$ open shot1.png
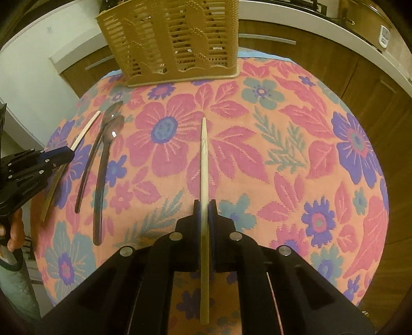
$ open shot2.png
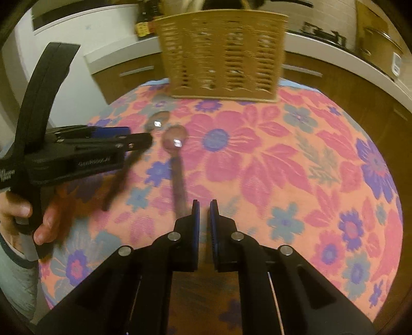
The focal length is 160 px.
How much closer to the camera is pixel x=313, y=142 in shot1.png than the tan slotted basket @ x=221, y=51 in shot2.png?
1 in.
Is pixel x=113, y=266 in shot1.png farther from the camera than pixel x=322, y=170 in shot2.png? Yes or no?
No.
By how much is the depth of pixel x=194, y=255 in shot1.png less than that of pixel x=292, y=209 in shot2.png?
2 in.
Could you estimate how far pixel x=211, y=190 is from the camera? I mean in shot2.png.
6 in.
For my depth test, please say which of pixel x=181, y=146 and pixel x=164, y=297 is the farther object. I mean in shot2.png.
Pixel x=181, y=146.
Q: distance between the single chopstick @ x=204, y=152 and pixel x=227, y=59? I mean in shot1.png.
5 in.
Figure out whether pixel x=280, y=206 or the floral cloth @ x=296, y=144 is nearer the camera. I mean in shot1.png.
Pixel x=280, y=206.
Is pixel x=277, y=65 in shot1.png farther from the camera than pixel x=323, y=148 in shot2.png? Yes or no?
Yes.
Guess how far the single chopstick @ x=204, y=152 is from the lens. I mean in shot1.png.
6 in.
